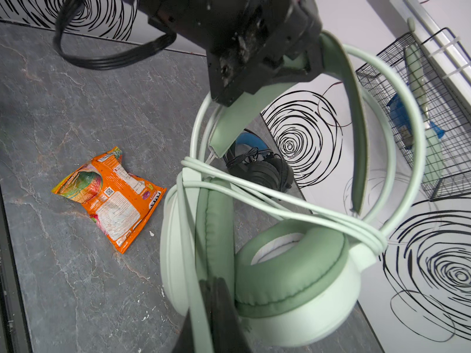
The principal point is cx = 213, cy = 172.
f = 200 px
From the spot where the gripper fingertips meet, where is the black headphones? I want three numbers in inches, along the camera axes x right, y down, z forward.
Answer: 6.0, -2.2, 15.1
